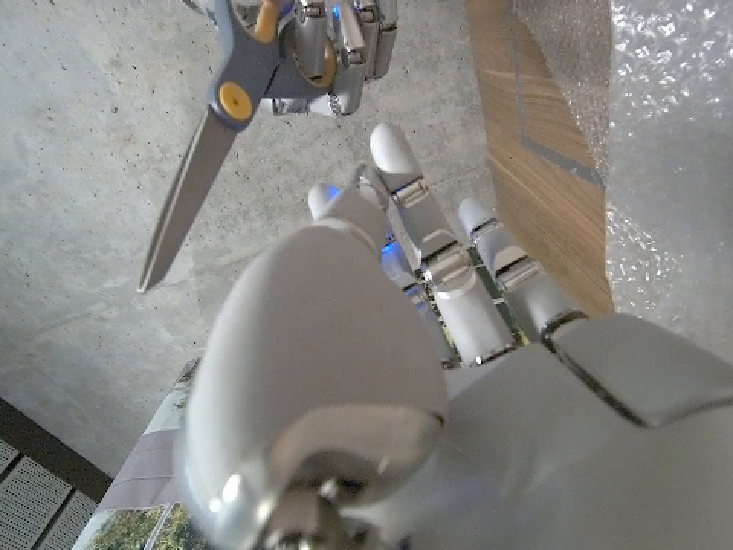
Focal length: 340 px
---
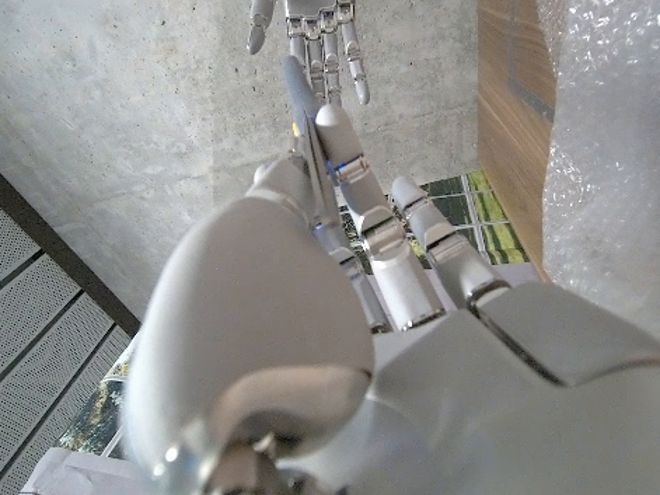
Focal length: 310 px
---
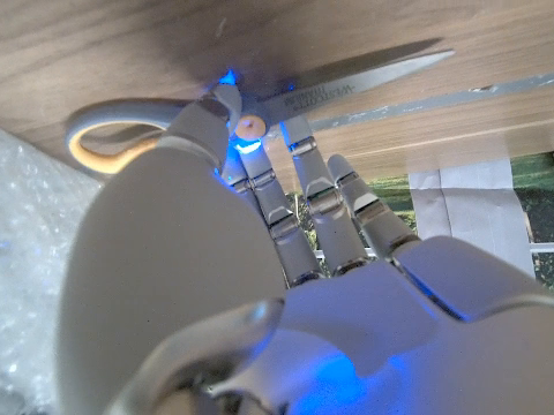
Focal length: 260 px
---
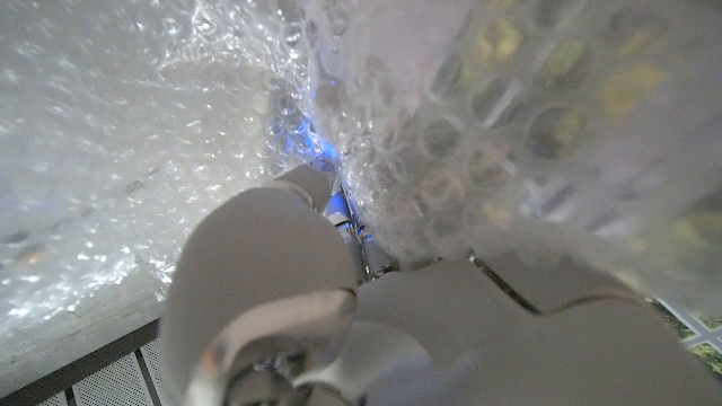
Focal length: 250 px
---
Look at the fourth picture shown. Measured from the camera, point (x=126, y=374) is 102.2 centimeters away.
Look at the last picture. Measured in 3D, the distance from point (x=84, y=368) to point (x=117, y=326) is 17.0 centimeters.
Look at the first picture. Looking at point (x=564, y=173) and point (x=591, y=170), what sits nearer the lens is point (x=591, y=170).
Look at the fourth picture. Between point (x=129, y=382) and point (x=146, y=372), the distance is 5.5 centimeters.
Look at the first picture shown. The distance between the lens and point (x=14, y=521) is 104.2 centimeters.
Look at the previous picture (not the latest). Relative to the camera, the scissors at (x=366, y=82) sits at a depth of 13.8 centimeters.
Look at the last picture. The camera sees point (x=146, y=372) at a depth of 104.4 centimeters.
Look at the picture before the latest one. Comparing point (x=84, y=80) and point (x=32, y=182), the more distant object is point (x=32, y=182).
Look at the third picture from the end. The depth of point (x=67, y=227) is 121.3 centimeters.
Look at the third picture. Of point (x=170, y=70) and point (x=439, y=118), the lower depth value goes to point (x=170, y=70).
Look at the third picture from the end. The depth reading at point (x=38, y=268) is 115.5 centimeters.
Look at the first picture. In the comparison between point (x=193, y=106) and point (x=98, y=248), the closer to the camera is point (x=193, y=106).
